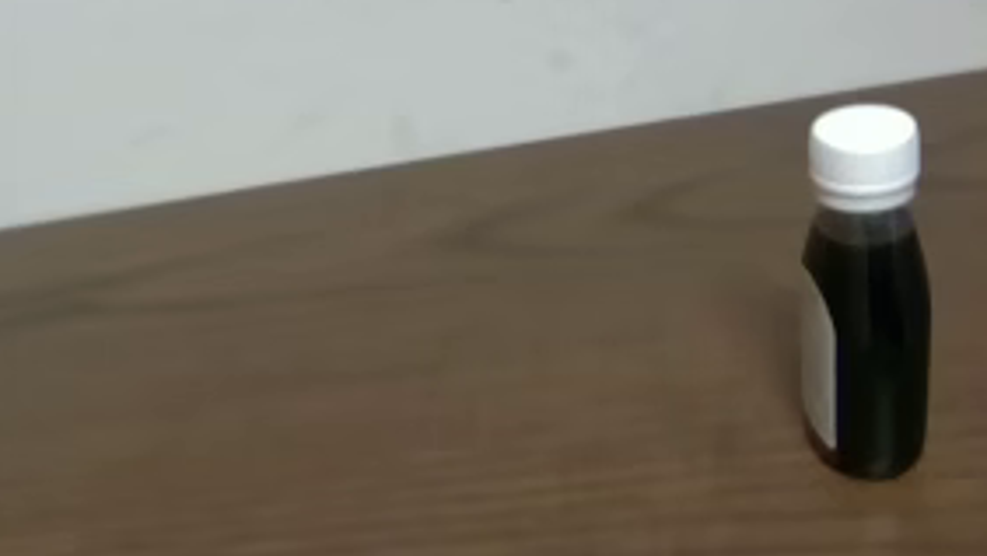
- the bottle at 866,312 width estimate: 3.5 cm
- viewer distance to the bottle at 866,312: 32.9 cm
